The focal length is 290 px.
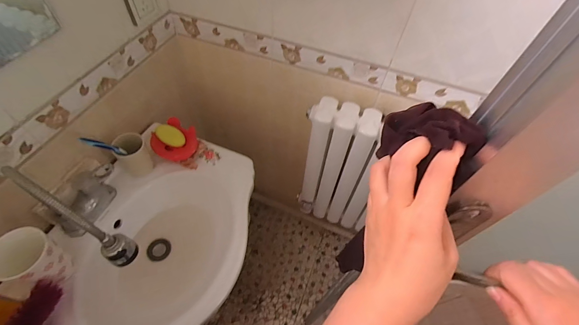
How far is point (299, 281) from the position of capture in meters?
1.312

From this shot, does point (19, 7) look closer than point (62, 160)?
No

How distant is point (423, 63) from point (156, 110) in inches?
28.87

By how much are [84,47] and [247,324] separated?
1130 mm

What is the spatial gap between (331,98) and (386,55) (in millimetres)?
174

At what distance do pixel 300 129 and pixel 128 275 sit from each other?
657 millimetres

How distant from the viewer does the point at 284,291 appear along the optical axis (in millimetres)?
1286

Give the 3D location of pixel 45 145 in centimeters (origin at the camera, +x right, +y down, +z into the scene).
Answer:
(-47.6, -3.2, 55.7)

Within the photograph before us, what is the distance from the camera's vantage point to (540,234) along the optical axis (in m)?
1.148

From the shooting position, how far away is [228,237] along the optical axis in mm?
708

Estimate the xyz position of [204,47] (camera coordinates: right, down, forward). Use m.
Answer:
(-0.263, -0.356, 0.880)

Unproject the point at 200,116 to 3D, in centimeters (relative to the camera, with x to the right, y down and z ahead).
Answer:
(-31.3, -16.2, 100.5)

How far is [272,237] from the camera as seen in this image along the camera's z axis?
55.74 inches

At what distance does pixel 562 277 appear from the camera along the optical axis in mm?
253

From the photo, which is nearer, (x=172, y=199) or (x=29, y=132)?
(x=29, y=132)

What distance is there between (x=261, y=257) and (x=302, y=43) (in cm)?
99.7

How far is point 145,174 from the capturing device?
2.399ft

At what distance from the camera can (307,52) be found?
0.730 metres

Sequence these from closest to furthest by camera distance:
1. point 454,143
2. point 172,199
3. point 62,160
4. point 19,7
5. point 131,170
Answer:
point 454,143 → point 62,160 → point 131,170 → point 172,199 → point 19,7

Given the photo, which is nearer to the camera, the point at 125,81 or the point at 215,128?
the point at 125,81

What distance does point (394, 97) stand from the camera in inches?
29.24

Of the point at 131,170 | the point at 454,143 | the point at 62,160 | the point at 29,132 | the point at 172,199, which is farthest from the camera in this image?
the point at 172,199

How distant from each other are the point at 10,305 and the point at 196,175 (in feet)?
1.428
